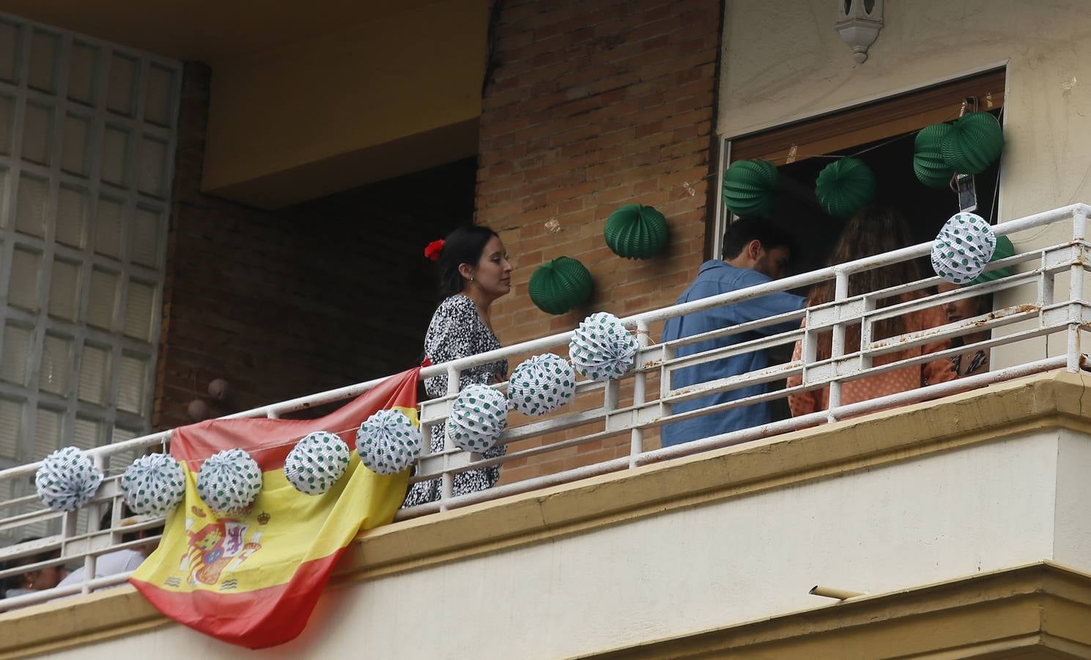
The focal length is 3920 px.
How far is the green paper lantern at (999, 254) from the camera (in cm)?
1772.6
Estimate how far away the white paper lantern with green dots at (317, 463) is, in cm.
1676.9
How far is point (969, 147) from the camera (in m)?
18.20
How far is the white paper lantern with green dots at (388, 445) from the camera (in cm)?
1638.0
